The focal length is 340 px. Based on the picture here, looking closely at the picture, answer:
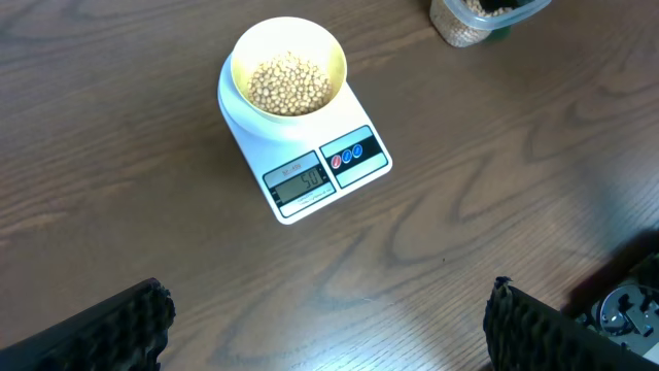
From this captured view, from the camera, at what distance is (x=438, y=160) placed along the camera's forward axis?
1.386ft

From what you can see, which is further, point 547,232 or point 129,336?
point 547,232

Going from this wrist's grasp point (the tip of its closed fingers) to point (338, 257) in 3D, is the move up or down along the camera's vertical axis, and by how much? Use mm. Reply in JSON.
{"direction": "down", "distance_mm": 47}

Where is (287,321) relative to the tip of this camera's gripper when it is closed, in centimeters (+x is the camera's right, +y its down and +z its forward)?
(-4.6, 11.0, 25.9)

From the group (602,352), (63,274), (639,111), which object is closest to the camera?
(602,352)

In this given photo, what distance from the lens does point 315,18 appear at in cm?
46.1

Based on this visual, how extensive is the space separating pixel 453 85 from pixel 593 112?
0.678 feet

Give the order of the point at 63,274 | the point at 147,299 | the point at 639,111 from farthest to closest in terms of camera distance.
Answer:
the point at 639,111 > the point at 63,274 > the point at 147,299

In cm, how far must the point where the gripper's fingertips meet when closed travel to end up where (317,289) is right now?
28.3

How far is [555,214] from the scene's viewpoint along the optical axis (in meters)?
0.420

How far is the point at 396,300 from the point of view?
37.2 centimetres

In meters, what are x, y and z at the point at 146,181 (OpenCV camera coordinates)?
(-0.210, -0.004, 0.377)

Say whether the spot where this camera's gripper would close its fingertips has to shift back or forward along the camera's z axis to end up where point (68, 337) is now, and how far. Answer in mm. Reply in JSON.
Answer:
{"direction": "back", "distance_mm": 31}

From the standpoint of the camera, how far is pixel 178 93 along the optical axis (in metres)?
0.410

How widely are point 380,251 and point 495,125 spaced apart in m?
0.234

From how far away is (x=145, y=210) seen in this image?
368 mm

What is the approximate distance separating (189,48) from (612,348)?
48.2 centimetres

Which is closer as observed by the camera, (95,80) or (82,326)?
(82,326)

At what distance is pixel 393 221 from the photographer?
395 millimetres

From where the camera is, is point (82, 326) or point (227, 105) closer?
point (82, 326)

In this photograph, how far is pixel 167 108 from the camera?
0.403 meters

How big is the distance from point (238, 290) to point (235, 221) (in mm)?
75

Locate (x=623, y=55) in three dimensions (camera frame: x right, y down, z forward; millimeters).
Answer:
(440, -197, 501)

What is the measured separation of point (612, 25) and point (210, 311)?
0.698 m

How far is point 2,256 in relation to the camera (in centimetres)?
34.2

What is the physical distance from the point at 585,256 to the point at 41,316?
2.002 ft

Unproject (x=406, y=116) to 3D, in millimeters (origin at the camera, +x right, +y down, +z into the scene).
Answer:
(96, -89, 434)
